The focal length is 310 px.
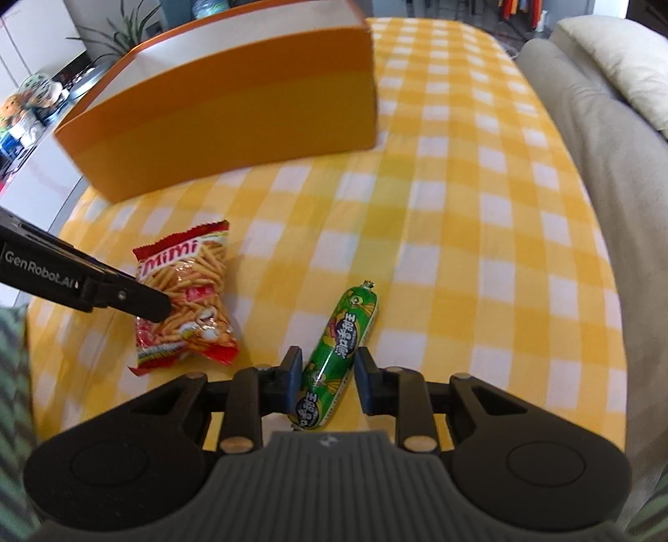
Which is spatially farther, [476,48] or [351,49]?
[476,48]

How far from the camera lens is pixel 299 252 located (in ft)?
0.689

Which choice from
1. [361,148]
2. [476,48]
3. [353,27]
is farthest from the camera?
[476,48]

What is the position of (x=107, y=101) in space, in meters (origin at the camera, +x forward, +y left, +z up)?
(0.167, 0.175, 0.140)

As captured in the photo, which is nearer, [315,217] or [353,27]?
[353,27]

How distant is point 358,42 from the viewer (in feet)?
0.533

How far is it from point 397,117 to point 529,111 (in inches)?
6.60

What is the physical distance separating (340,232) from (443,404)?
0.147 m

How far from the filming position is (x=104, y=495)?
0.034m

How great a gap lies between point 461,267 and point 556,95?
542 mm

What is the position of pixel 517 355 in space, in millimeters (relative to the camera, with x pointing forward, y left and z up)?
(158, -110, -44)

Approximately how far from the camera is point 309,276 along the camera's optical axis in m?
0.200

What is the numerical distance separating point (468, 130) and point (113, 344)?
0.357m

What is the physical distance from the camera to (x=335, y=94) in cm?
19.9

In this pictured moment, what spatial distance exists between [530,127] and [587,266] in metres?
0.171

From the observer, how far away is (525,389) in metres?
0.147

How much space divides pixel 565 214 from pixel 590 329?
0.099 meters

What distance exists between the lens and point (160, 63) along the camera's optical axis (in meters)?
0.301

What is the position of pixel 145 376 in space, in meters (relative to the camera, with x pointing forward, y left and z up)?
(0.179, 0.126, -0.065)

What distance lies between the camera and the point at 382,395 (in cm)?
9.4

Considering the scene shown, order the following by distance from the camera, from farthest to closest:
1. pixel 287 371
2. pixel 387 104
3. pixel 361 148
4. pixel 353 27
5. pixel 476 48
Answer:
pixel 476 48 → pixel 387 104 → pixel 361 148 → pixel 353 27 → pixel 287 371

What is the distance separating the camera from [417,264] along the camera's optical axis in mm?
193
